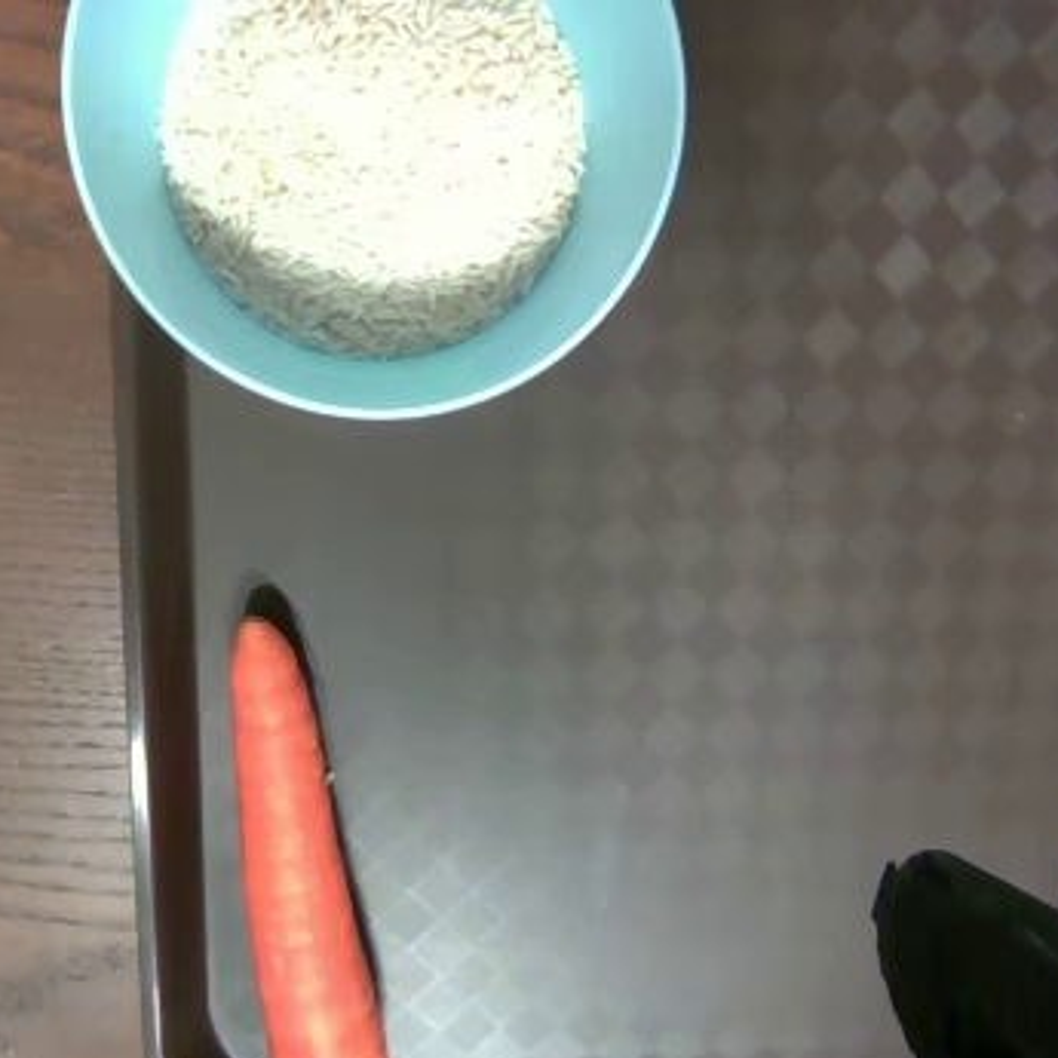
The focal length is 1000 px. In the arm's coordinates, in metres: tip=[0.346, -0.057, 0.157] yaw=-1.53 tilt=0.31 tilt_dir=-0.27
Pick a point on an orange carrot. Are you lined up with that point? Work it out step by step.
Orange carrot: at (320, 995)
Spot straight below the gripper: (352, 579)
Error right in the picture ~ -0.009 m
Error up in the picture ~ -0.102 m
Picture right, in the arm's axes = (cos(yaw), sin(yaw)) = (cos(-1.53), sin(-1.53)) = (0.041, -0.999)
Picture up, in the arm's axes = (-sin(yaw), cos(yaw)) = (0.999, 0.041)
Move = error right * picture right + error up * picture up = -0.009 * (0.041, -0.999) + (-0.102) * (0.999, 0.041) = (-0.102, 0.005) m
Goal = tip + move = (0.346, -0.057) + (-0.102, 0.005) = (0.244, -0.052) m
Length of the move = sqrt((-0.102)**2 + 0.005**2) = 0.102 m
Lined up (within 0.02 m)? 0.102 >= 0.02, so no
